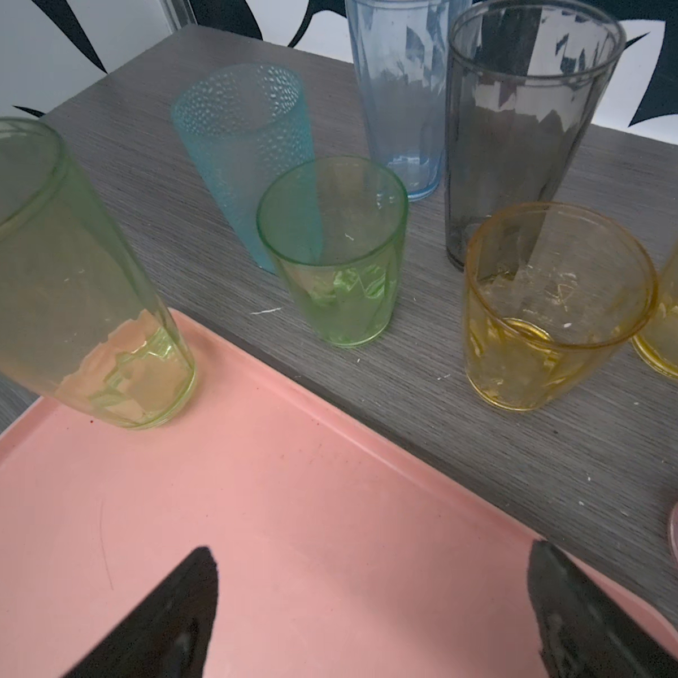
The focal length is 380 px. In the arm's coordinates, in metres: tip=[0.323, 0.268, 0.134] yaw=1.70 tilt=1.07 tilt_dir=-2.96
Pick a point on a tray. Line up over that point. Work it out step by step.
Tray: pixel (372, 563)
Spot straight below the gripper: (393, 589)
Error right in the image ≈ -0.011 m
Error up in the image ≈ 0.010 m
Image right, in the arm's axes = (cos(yaw), sin(yaw)) = (cos(1.70), sin(1.70)) = (-0.129, 0.992)
Image up, in the arm's axes = (-sin(yaw), cos(yaw)) = (-0.992, -0.129)
Move = error right · image right + error up · image up = -0.011 · (-0.129, 0.992) + 0.010 · (-0.992, -0.129) = (-0.009, -0.012) m
Target = tip + move = (0.323, 0.268) + (-0.009, -0.012) = (0.314, 0.256) m
Length of the move = √((-0.009)² + (-0.012)²) = 0.015 m
Lined up before moving (within 0.02 m)? 0.015 < 0.02, so yes
